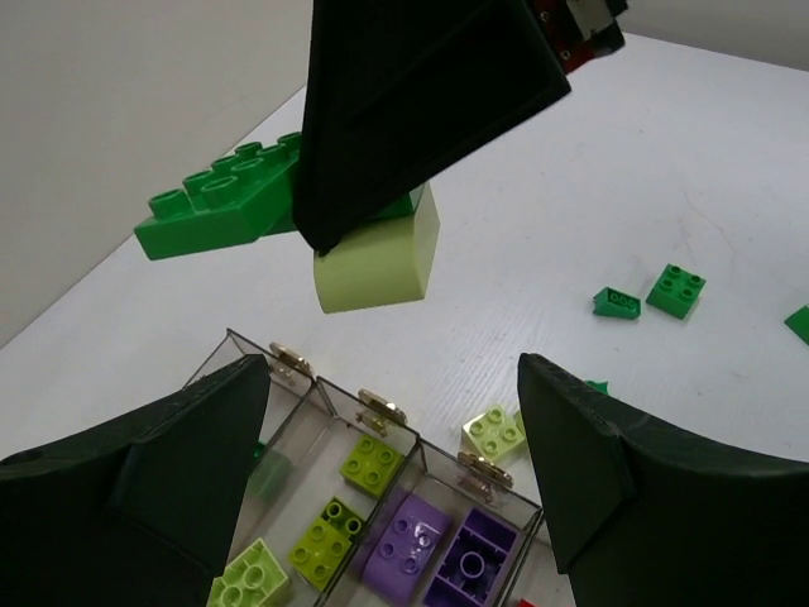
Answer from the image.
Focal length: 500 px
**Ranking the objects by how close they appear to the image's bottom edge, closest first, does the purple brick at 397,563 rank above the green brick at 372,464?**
yes

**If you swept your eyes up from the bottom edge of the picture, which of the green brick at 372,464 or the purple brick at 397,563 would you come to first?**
the purple brick

